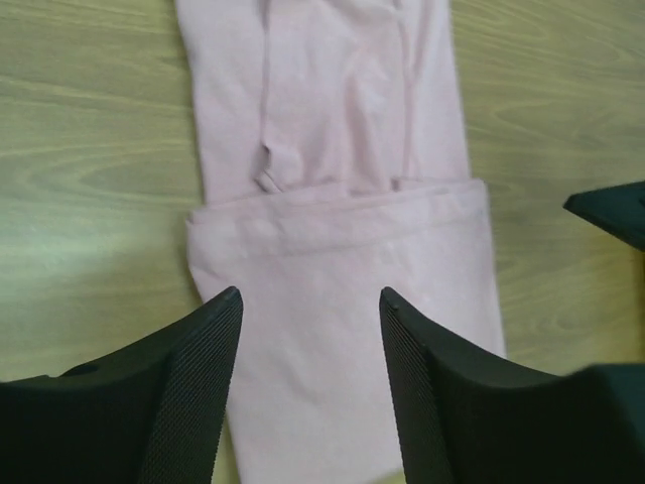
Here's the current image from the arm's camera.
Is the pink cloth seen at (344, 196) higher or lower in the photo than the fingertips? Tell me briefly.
The pink cloth seen at (344, 196) is higher in the photo.
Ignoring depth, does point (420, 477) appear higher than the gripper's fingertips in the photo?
No.
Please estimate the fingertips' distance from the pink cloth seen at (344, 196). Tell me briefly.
My estimate: 160 mm.
